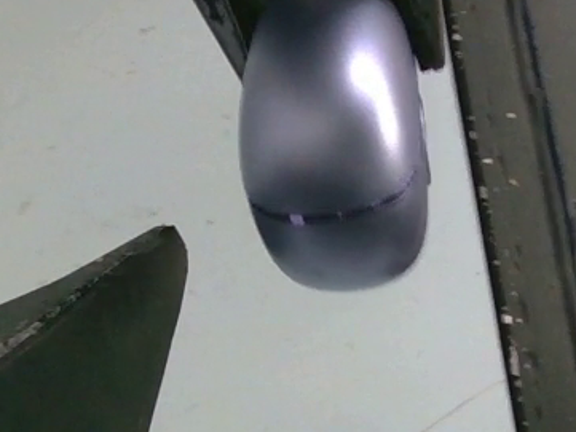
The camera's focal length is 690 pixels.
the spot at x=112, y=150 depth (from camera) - 35.1 cm
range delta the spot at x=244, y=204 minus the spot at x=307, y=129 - 26.9 cm
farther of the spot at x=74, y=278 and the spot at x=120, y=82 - the spot at x=120, y=82
